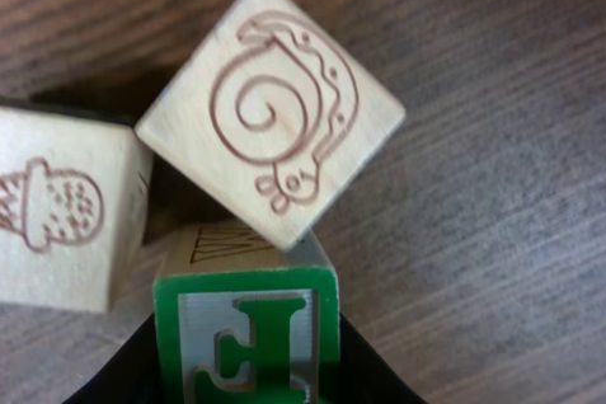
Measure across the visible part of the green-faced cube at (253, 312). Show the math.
Physical span ≈ 2.9 cm
Edges: (155, 312), (338, 312)
Apparent span = 338 − 155 = 183 px
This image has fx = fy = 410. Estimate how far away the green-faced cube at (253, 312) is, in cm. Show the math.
Distance from the camera = focal length × physical span / apparent span = 410 × 2.9 / 183 = 6.5 cm
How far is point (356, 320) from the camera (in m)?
0.100
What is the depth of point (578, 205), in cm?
9.9
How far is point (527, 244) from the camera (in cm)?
10.0
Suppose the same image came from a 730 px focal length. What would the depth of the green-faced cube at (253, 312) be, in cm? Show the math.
Distance from the camera = focal length × physical span / apparent span = 730 × 2.9 / 183 = 11.6 cm
